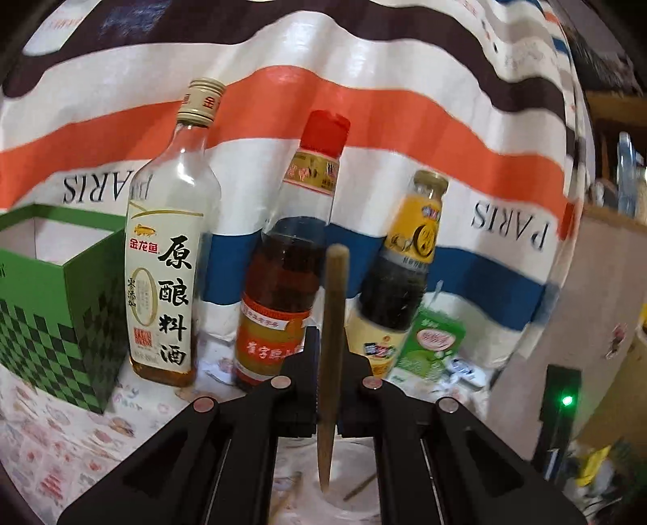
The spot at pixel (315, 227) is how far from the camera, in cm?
18.9
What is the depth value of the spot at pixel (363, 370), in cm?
8.6
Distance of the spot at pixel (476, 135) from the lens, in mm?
214
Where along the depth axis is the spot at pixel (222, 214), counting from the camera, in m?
0.180
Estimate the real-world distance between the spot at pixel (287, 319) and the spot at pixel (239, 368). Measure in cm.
7.4
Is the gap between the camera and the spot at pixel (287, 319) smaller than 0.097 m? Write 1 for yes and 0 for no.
0
